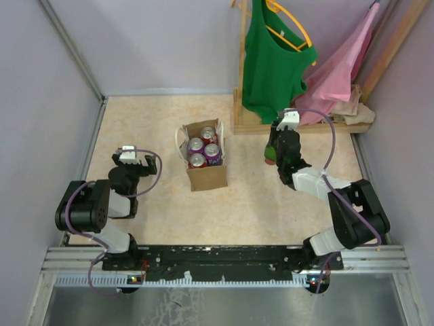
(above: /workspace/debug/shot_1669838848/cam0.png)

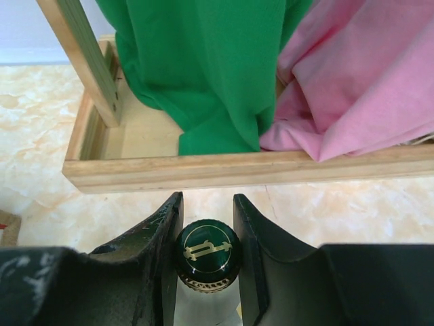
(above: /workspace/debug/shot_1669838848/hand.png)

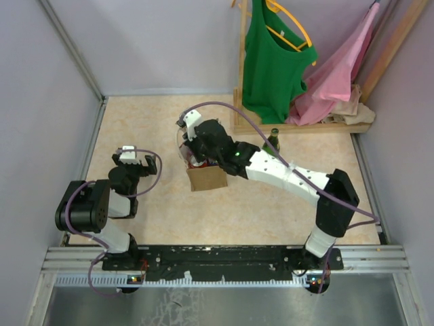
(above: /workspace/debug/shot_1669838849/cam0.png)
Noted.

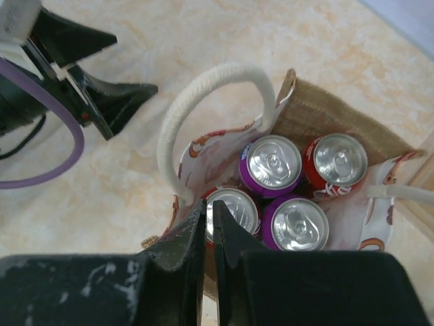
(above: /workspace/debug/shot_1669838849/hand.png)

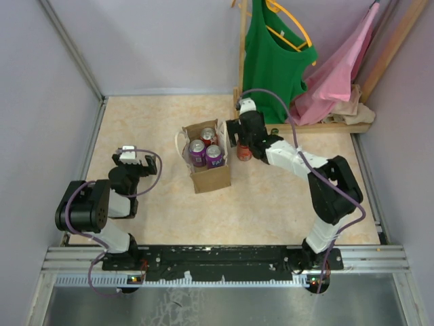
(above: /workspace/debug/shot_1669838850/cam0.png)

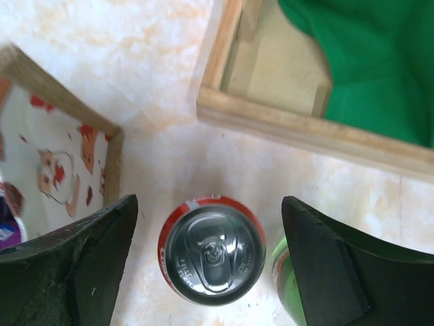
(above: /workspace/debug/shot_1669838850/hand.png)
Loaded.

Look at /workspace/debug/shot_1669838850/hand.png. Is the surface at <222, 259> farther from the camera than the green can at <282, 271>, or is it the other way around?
The green can at <282, 271>
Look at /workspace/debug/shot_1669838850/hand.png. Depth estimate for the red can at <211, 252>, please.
14.2 cm
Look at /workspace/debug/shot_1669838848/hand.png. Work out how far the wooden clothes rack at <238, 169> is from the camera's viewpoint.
28.8 cm
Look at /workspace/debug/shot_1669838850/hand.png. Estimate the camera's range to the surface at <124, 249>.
13.0 cm
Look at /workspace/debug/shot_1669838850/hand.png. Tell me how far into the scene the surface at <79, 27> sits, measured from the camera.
27.5 cm
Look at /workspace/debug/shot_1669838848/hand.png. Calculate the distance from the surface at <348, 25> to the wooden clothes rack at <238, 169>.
17.0 cm
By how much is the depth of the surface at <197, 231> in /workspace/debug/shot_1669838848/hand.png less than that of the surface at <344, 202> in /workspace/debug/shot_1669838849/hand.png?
17.4 cm
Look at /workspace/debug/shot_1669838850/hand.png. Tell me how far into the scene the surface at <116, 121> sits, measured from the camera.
26.5 cm
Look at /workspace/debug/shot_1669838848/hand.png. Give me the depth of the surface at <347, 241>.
28.9 cm
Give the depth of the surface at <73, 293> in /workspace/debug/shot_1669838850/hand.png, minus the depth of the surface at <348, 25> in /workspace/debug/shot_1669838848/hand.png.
-15.6 cm
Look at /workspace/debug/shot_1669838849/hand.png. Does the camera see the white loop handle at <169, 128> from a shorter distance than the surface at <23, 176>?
Yes
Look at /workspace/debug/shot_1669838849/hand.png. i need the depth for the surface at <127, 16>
42.8 cm
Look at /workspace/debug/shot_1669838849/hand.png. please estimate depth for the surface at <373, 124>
23.1 cm
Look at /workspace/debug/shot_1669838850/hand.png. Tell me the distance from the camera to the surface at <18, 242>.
14.6 cm
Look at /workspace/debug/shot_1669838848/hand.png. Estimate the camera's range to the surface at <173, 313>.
12.0 cm
